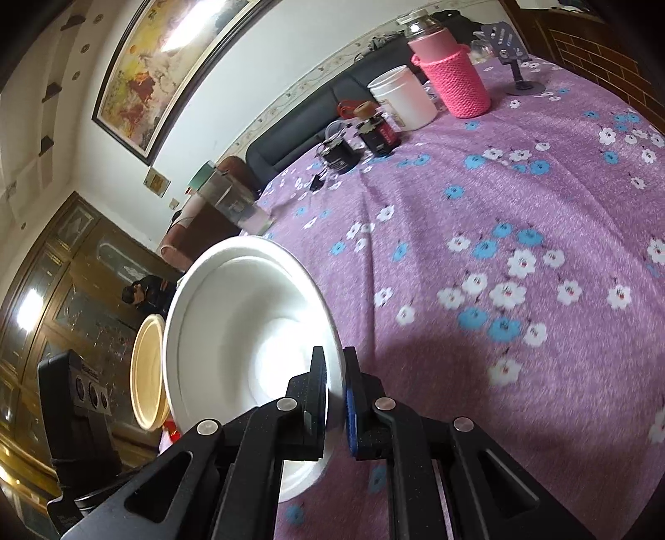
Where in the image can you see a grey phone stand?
[517, 54]

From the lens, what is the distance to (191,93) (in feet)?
4.26

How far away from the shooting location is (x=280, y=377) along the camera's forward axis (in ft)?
0.53

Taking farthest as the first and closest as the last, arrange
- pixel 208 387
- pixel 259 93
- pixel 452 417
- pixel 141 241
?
1. pixel 141 241
2. pixel 259 93
3. pixel 208 387
4. pixel 452 417

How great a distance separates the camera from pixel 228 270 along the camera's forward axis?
0.16 metres

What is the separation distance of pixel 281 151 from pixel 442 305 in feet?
5.36

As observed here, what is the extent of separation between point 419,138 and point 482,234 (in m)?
0.24

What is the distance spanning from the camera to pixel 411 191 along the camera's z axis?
281 millimetres

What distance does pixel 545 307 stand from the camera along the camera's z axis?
12.6 cm

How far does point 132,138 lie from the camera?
1562mm

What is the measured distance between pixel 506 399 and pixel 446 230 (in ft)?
0.53

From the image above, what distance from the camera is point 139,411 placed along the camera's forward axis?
242 millimetres

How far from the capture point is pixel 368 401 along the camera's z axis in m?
0.08

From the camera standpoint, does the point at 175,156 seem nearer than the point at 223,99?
No

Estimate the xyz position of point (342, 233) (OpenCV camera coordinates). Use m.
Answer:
(0.019, -0.071, 0.334)

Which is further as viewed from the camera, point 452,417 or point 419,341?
point 419,341

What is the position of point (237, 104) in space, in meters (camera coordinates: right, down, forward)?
(-0.666, -1.324, 1.420)

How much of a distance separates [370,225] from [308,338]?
0.649ft

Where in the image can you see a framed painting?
(162, 62)
